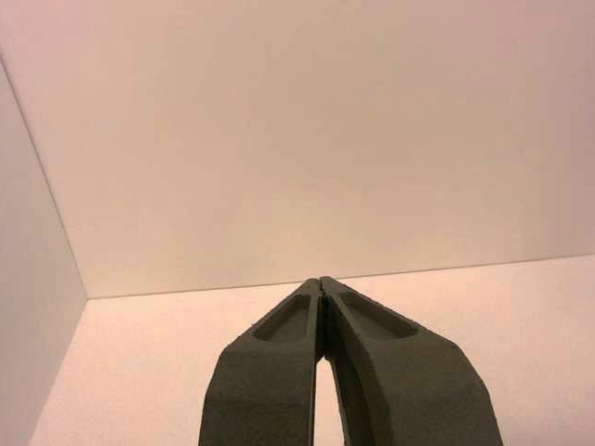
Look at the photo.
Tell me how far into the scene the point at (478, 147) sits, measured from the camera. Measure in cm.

61.8 centimeters from the camera.

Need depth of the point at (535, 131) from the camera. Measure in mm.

It's roughly 614 millimeters from the lens.

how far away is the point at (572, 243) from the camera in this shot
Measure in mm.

Looks like 751 millimeters.

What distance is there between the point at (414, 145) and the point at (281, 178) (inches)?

Roughly 8.1 inches.

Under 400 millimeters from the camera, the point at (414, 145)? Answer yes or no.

No

